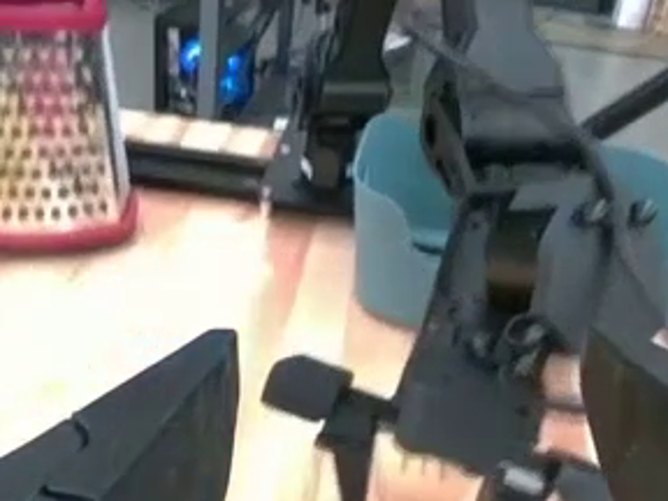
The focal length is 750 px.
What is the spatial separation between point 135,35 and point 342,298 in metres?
3.13

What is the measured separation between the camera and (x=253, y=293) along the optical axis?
633 mm

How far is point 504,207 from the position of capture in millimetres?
371

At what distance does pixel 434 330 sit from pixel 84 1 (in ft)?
1.29

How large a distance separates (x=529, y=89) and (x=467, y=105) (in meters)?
0.03

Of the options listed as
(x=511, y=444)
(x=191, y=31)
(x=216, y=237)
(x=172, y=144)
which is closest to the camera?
(x=511, y=444)

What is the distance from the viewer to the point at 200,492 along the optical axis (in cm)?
8.6

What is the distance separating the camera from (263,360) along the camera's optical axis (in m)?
0.56

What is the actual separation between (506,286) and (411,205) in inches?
14.54

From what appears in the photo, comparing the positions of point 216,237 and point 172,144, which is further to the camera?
point 172,144

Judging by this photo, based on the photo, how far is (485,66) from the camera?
15.69 inches

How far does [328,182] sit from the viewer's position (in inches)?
29.46

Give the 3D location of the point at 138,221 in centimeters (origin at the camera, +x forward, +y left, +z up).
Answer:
(71.3, 18.4, 2.8)

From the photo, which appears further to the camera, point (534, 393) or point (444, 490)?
point (444, 490)

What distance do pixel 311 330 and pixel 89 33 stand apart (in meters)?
0.29

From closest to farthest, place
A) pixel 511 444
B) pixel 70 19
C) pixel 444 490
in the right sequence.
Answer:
pixel 511 444 → pixel 444 490 → pixel 70 19

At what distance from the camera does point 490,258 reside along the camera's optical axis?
0.36 m

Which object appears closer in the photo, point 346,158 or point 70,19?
point 70,19

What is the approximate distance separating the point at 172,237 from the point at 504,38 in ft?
1.28

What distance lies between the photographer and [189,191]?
0.77 m

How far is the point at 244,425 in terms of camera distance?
0.50 meters

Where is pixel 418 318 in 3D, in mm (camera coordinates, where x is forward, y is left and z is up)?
(597, -67, -54)

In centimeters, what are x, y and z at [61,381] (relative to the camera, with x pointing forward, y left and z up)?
(52.1, 18.6, -8.9)
